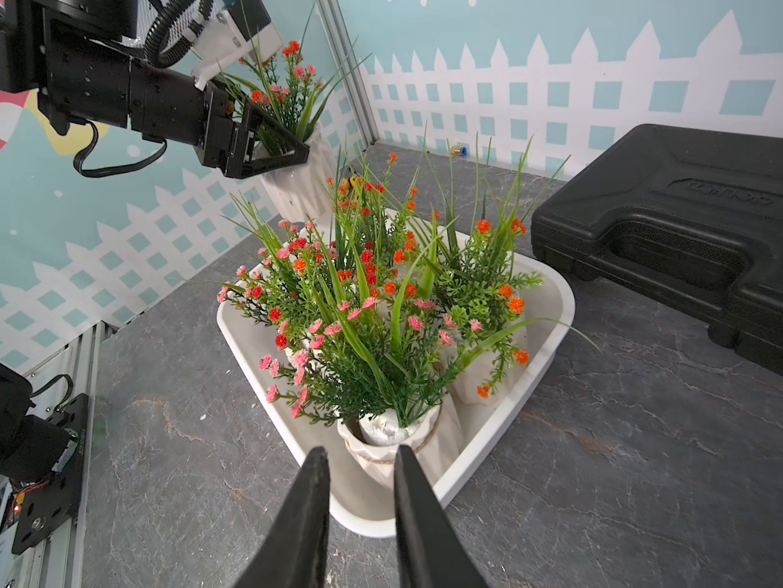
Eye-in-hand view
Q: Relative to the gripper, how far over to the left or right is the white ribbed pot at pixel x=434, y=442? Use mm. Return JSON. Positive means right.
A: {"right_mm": 48}
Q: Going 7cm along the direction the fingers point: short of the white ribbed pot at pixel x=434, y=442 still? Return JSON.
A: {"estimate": true}
